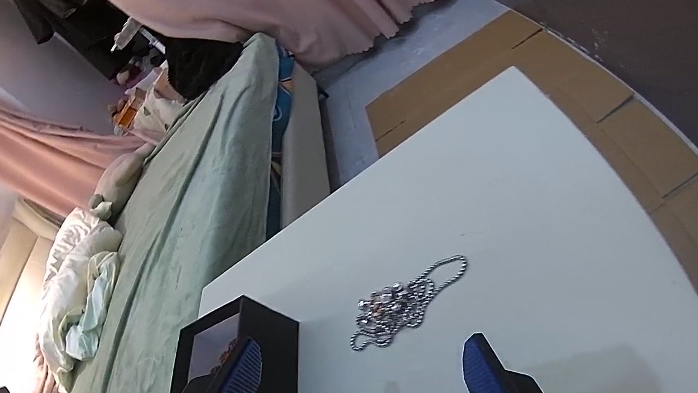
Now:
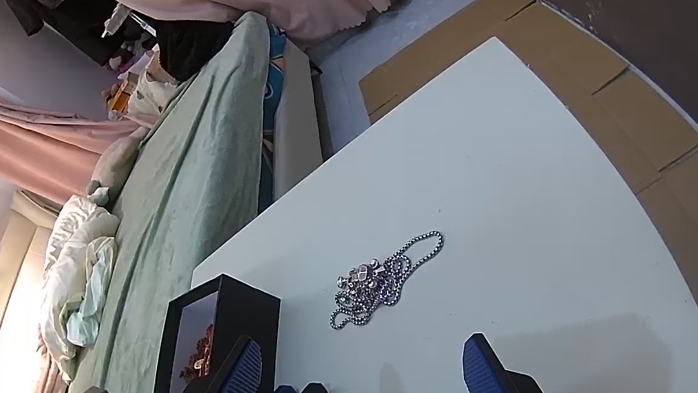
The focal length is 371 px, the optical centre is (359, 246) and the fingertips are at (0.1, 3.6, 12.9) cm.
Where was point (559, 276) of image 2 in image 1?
[580, 299]
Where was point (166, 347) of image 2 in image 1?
[179, 371]
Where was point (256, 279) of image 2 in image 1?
[275, 301]
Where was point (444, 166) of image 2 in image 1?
[466, 191]
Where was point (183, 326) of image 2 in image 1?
[197, 349]
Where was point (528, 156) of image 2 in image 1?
[548, 182]
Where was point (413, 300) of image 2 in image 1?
[437, 322]
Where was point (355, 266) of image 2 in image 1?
[378, 289]
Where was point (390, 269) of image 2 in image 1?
[413, 292]
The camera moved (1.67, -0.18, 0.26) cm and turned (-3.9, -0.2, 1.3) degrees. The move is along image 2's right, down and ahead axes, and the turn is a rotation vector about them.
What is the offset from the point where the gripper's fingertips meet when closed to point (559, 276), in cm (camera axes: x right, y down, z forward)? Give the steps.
Match in image 1: (580, 299)
Lens distortion: too large to triangulate
Depth by eye ≈ 16.5 cm
Right of the camera ≈ 9.9 cm
Down from the camera ≈ 1.5 cm
Offset = (right, down, depth) - fingertips = (9.9, 1.5, 16.5) - (0.1, 3.6, 12.9) = (9.8, -2.1, 3.6) cm
Would closing now pinch that exact spot? no
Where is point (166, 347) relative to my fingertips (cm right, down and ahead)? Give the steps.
Match in image 1: (179, 371)
Lens distortion: too large to triangulate
Depth by eye ≈ 30.5 cm
Right of the camera ≈ -18.1 cm
Down from the camera ≈ 9.5 cm
Offset = (right, down, depth) - fingertips = (-18.1, 9.5, 30.5) - (0.1, 3.6, 12.9) = (-18.2, 5.9, 17.6) cm
Would closing now pinch that exact spot? no
